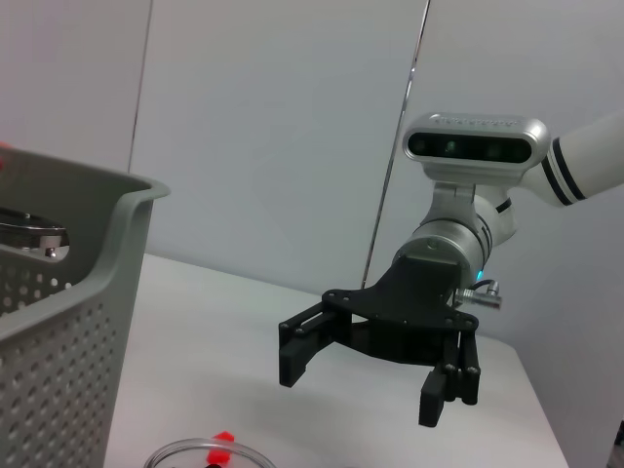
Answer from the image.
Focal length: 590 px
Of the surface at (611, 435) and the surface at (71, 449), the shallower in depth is the surface at (71, 449).
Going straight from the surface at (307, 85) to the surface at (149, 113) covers 24.6 cm.
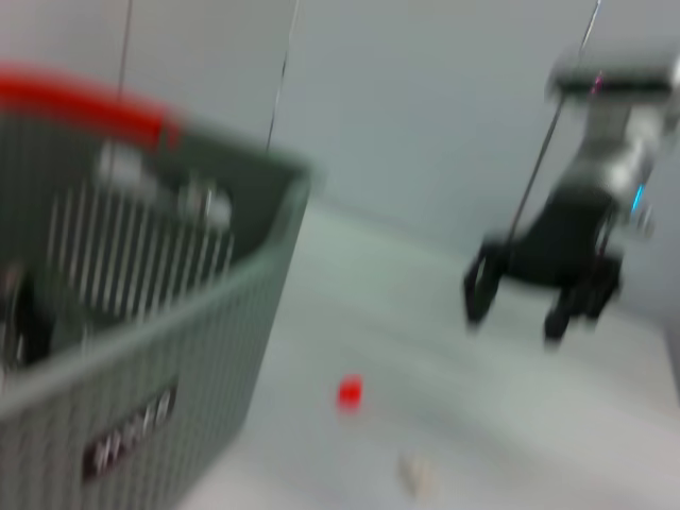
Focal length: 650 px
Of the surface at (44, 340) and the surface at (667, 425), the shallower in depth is the surface at (44, 340).
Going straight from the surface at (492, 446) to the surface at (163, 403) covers 30.8 cm.
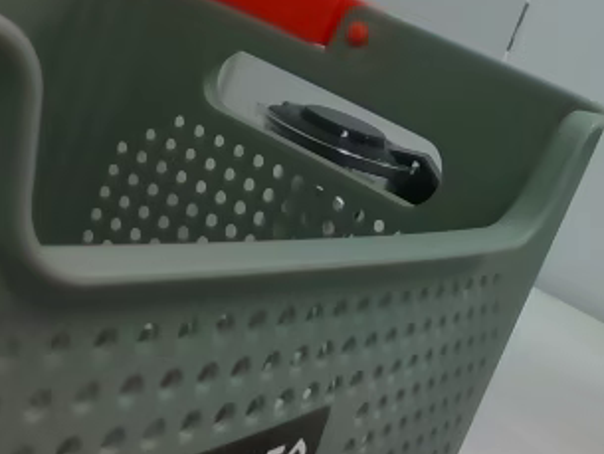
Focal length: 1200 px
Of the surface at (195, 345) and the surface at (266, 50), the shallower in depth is the surface at (195, 345).
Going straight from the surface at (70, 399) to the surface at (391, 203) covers 25.3 cm.
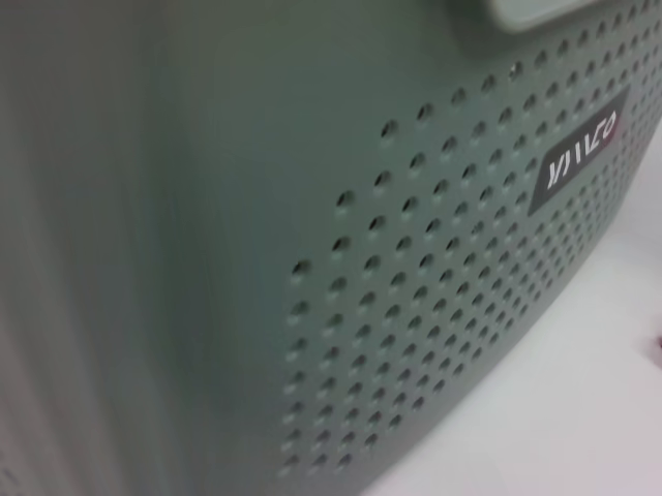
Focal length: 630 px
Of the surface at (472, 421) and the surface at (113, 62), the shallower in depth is the surface at (113, 62).
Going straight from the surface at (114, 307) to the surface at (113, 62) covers 3.5 cm.
